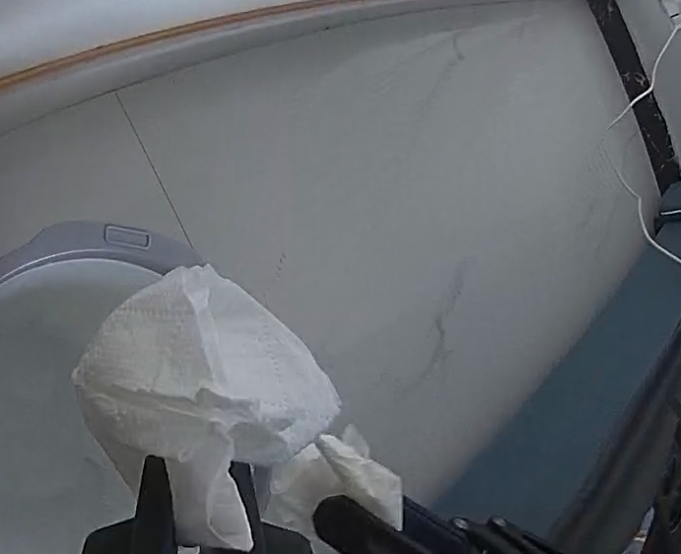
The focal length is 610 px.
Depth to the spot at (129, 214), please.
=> 0.509 m
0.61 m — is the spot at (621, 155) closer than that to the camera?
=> No
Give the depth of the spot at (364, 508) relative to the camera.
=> 0.193 m
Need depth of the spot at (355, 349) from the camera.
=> 0.656 m
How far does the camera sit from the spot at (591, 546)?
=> 0.520 m
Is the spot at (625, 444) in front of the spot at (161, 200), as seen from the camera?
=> No
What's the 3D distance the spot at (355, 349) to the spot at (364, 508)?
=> 0.464 m
